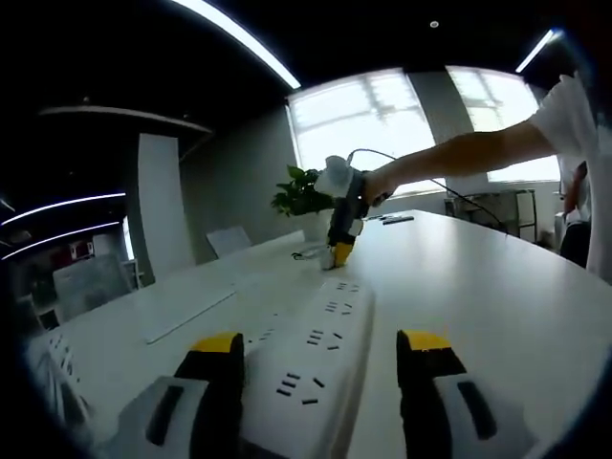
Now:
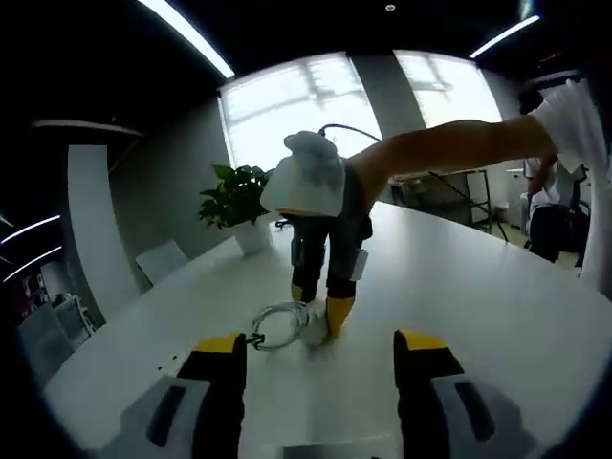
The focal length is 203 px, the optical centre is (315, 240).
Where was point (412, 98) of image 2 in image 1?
[465, 114]
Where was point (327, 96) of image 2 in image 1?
[388, 111]
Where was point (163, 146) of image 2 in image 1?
[233, 145]
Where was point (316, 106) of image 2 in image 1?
[378, 120]
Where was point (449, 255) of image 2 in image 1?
[454, 239]
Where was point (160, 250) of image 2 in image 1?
[228, 232]
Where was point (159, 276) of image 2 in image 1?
[224, 253]
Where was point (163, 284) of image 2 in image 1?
[230, 256]
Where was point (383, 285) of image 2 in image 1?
[400, 250]
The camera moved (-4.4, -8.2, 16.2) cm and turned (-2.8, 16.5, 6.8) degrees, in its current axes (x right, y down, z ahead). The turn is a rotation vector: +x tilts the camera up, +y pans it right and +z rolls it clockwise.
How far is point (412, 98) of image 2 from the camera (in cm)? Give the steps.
Match in image 1: (465, 114)
Lens distortion: too large to triangulate
Depth ~ 181.5 cm
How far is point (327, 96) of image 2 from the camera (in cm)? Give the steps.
Match in image 1: (388, 111)
Lens distortion: too large to triangulate
Depth ~ 191.6 cm
